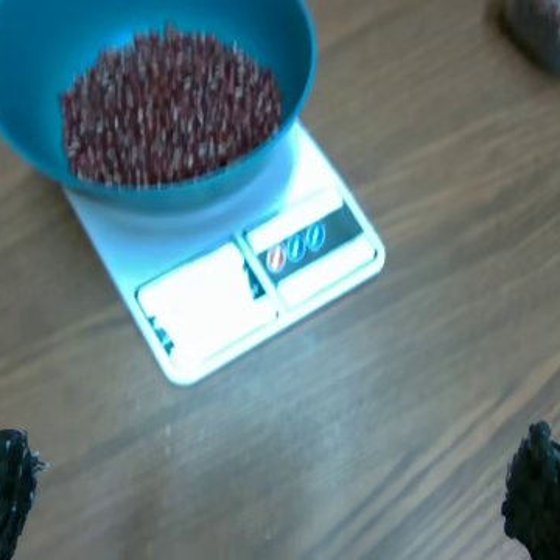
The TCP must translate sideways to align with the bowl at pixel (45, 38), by 5 inches left.
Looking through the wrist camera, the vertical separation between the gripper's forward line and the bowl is 3 inches up.
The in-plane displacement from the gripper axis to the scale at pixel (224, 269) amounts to 1 inch left and 2 inches down.
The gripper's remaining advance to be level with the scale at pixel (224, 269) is 8 inches.
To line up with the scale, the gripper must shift left.
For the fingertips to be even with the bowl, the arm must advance 10 inches.
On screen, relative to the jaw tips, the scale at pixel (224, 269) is higher.
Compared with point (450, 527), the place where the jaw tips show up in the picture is higher.
